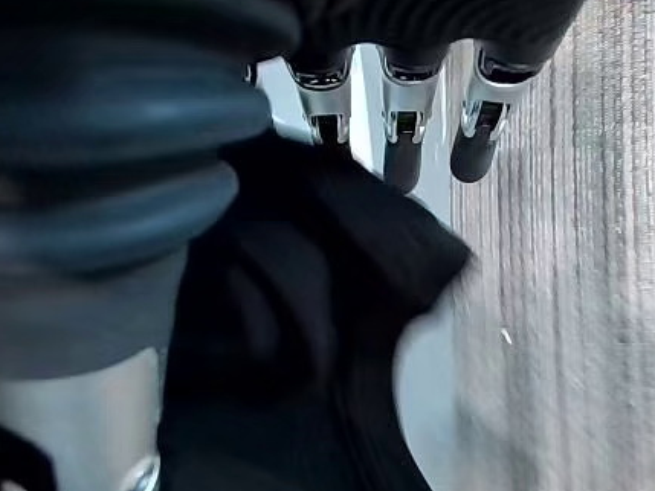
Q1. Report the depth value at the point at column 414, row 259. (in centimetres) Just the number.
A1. 15.0

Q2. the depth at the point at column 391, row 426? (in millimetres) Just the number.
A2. 145

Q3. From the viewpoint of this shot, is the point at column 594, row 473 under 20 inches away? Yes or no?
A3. Yes

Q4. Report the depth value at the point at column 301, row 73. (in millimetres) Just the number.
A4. 144

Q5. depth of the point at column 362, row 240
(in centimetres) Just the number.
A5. 14.6

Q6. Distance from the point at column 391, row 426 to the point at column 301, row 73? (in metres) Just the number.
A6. 0.109

